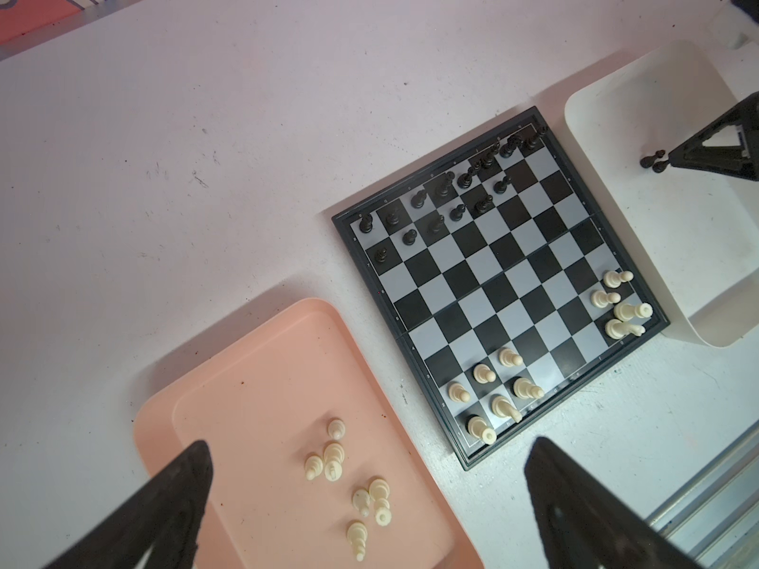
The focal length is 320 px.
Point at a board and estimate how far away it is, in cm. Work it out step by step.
Location: (492, 283)
Edges: (436, 160), (567, 396)
Size in the image = sqrt((567 - 436)**2 + (396 - 160)**2) = 270 px
Real size ~ 24.9 cm
Depth = focal length * real size / size in the image = 320 * 24.9 / 270 = 29.5 cm
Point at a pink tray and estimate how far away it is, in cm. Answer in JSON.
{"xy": [258, 401], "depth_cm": 29.6}
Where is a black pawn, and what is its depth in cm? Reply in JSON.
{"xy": [647, 160], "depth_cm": 35.6}
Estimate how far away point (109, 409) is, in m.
0.289
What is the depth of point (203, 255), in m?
0.315
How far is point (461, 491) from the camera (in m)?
0.300
